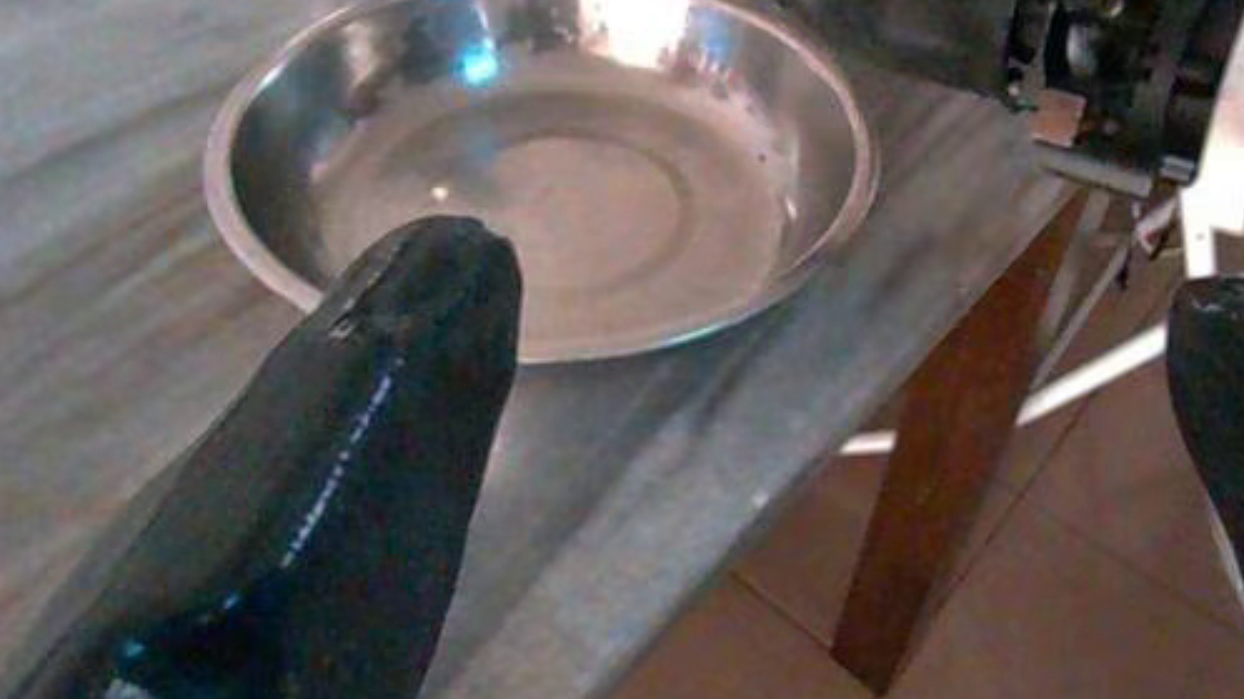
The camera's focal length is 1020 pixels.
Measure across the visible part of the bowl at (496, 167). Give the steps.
Real size ≈ 16.6 cm
Endpoints: (206, 167), (877, 167)
Size in pixels = 877 − 206 = 671 px
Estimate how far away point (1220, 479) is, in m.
0.093
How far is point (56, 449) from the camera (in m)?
0.198
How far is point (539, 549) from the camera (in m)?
0.193
